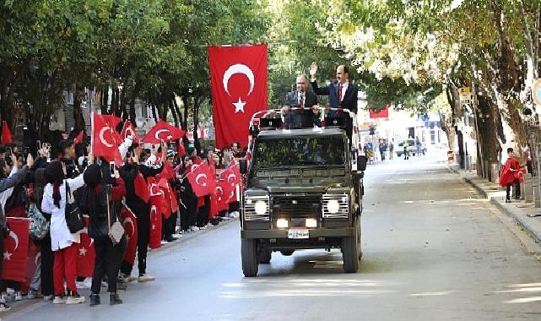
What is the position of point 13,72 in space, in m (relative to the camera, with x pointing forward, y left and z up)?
(27.78, 6.98, 2.39)

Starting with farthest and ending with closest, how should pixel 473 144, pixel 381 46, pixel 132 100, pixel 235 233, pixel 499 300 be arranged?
pixel 473 144
pixel 132 100
pixel 381 46
pixel 235 233
pixel 499 300

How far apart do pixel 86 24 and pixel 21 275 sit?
10549 mm

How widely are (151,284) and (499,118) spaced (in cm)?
2564

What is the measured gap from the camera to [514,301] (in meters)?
12.1

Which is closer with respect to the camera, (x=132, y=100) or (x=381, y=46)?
(x=381, y=46)

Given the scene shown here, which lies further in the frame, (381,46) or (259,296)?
(381,46)

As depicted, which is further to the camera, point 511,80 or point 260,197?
point 511,80

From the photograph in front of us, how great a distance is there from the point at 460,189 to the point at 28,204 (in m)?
28.0

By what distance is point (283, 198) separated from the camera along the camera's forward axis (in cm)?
1498

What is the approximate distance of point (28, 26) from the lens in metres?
21.2

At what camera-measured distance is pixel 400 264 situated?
16.2m

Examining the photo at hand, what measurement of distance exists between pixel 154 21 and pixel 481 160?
20201mm

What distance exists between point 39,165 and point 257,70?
1548cm

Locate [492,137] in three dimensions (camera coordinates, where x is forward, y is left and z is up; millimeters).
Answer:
(43375, -9392, 982)

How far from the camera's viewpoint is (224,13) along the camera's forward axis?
1510 inches

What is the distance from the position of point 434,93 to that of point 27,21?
139 feet

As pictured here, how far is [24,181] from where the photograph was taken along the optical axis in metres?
13.5

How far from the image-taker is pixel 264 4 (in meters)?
51.1

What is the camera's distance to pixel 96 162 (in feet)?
45.9

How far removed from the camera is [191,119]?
70.5 m

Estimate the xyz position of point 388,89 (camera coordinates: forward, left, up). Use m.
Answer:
(48.25, -5.56, 3.36)

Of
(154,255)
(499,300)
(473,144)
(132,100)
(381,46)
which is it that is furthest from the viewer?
(473,144)
